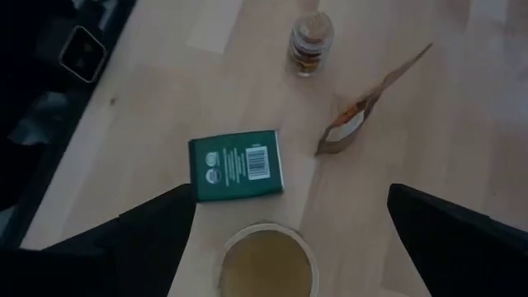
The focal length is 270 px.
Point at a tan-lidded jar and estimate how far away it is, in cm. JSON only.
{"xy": [266, 264], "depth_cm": 15.2}
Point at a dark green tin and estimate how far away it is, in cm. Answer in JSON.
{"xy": [236, 165], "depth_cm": 24.0}
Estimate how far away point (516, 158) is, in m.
0.28
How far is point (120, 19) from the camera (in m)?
0.30
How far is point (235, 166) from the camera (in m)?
0.24
